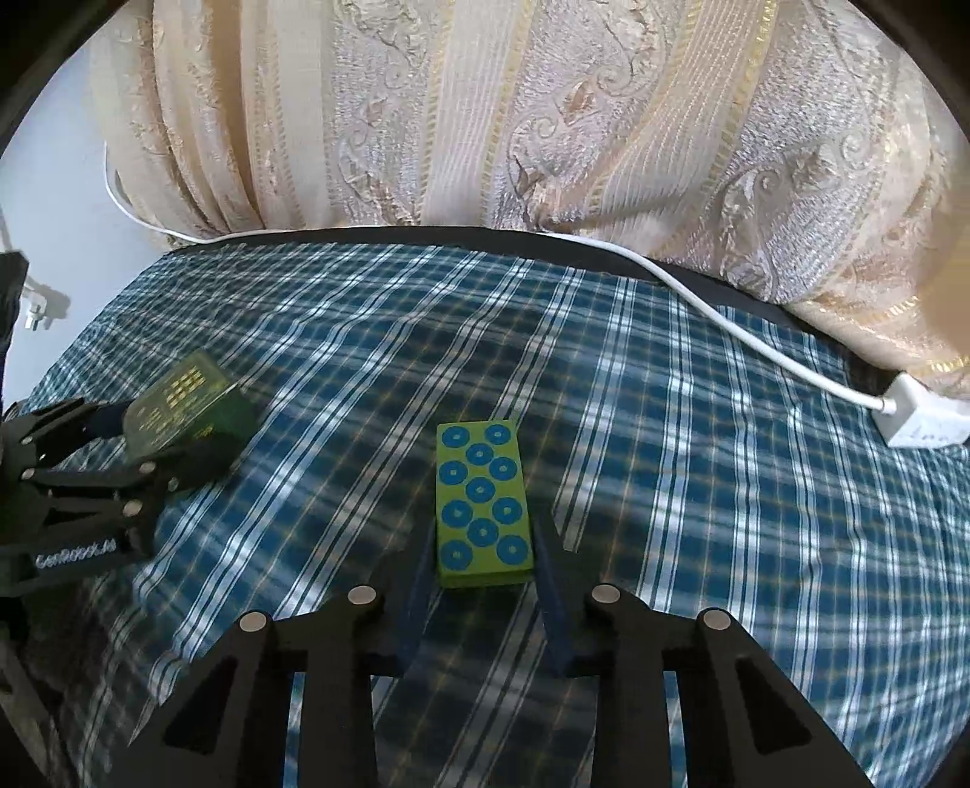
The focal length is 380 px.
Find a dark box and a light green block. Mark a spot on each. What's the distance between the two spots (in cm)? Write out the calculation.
Dark box: pixel (182, 400), depth ≈ 13.4 cm
Light green block: pixel (482, 507), depth ≈ 11.4 cm
Gap across the image ≈ 14.7 cm
Depth gap = 13.4 − 11.4 = 2.0 cm
Total distance = √(gap across the image² + depth gap²) = √(14.7² + 2.0²) = 14.8 cm
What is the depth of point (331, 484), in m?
0.145
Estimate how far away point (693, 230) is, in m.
0.211
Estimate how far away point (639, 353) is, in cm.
19.1
